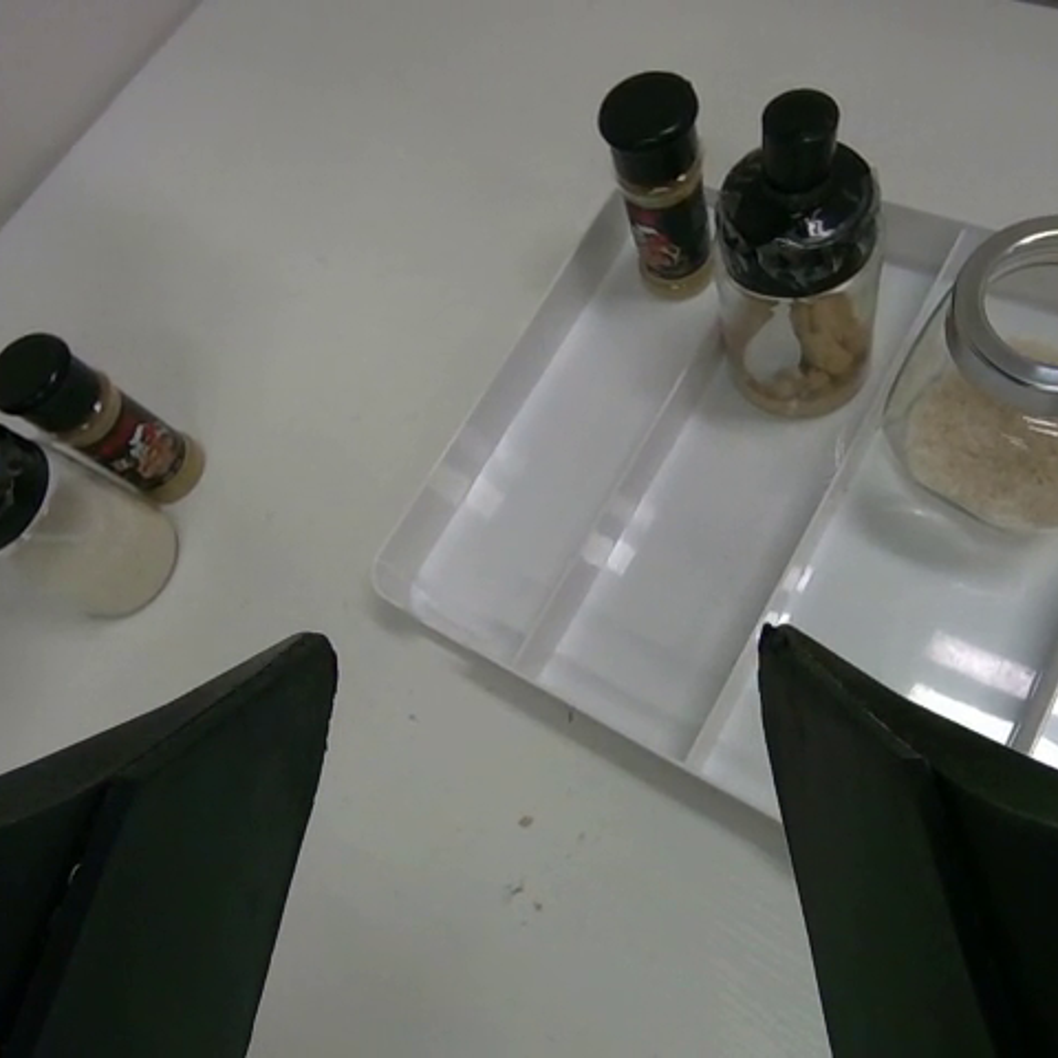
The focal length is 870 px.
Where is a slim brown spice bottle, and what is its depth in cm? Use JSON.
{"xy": [660, 188], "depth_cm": 36.7}
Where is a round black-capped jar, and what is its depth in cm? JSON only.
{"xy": [799, 254], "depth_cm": 30.2}
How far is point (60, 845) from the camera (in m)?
0.07
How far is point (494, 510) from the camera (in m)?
0.41
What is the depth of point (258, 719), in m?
0.12
